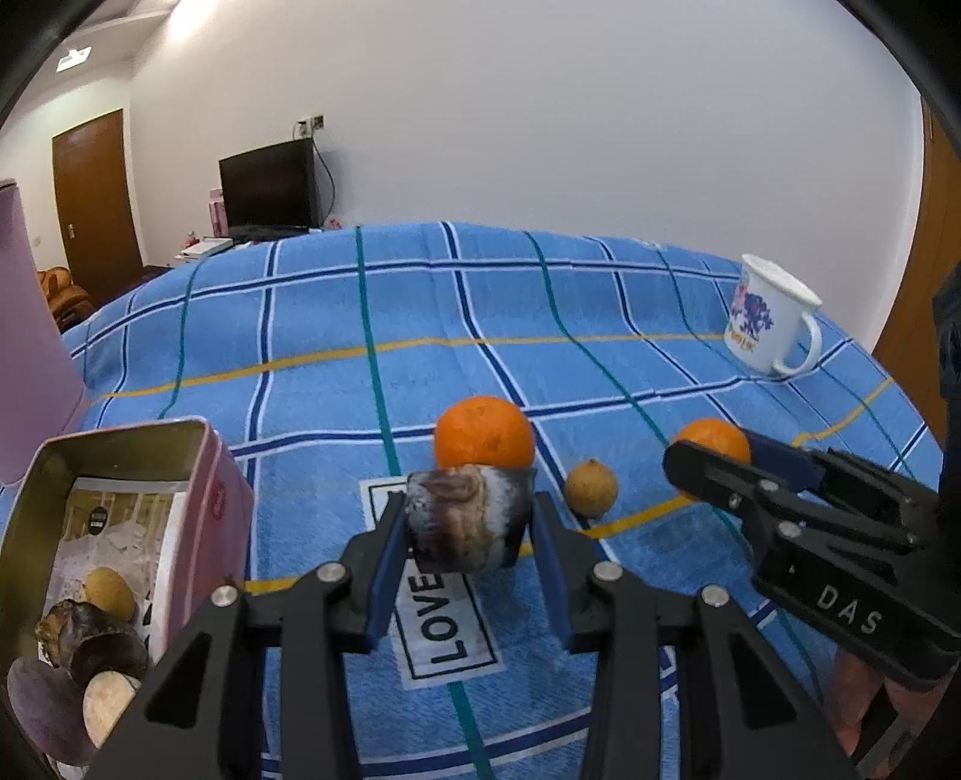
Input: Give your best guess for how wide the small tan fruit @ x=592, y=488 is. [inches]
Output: 1.0 inches
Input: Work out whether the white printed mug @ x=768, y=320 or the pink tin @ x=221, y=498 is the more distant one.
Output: the white printed mug
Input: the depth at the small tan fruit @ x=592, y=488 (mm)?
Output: 153 millimeters
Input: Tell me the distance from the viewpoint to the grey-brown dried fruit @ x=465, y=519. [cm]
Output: 10.7 centimeters
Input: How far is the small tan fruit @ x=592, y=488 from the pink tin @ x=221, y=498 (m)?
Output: 0.158 meters
